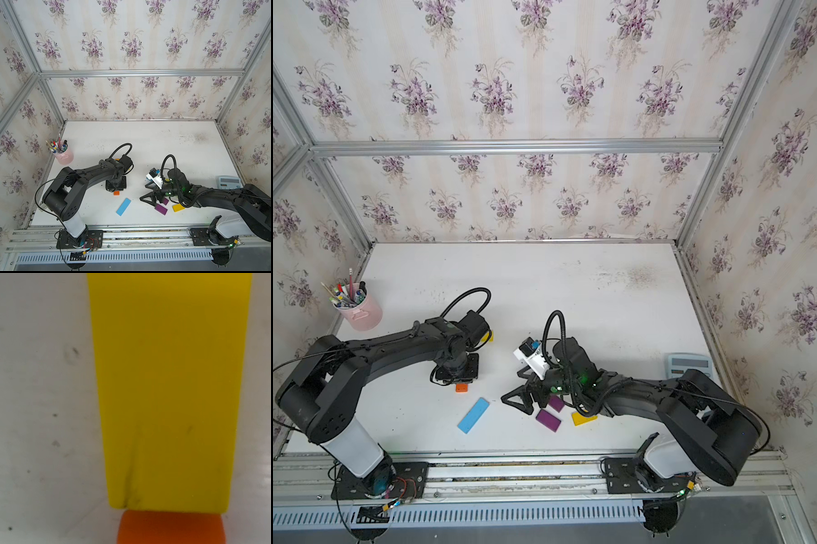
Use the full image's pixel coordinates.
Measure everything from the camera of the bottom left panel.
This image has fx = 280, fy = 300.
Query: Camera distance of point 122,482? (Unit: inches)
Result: 2.6 inches
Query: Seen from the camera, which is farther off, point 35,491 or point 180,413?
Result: point 35,491
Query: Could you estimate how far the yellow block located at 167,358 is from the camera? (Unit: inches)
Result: 2.2 inches
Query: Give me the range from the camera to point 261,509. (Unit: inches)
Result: 3.1 inches
